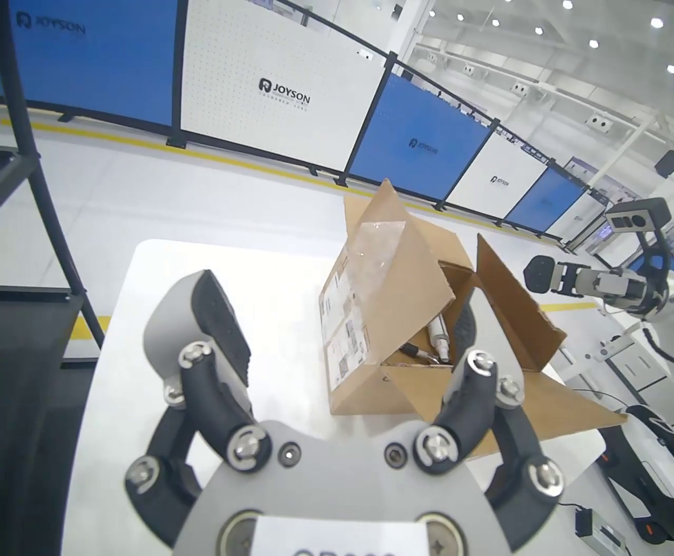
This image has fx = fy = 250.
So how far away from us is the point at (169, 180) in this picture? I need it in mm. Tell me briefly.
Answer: The point at (169, 180) has a depth from the camera of 1577 millimetres.
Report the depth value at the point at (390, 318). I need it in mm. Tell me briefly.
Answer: The distance from the camera to the point at (390, 318) is 284 millimetres.
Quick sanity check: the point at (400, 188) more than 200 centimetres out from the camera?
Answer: Yes.
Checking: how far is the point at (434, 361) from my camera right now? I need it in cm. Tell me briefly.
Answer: From the viewpoint of this photo, the point at (434, 361) is 49.9 centimetres away.
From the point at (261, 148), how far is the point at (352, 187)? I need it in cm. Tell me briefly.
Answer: The distance from the point at (261, 148) to the point at (352, 187) is 97.1 centimetres.
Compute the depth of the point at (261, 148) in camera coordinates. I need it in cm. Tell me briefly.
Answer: The estimated depth of the point at (261, 148) from the camera is 217.7 centimetres.
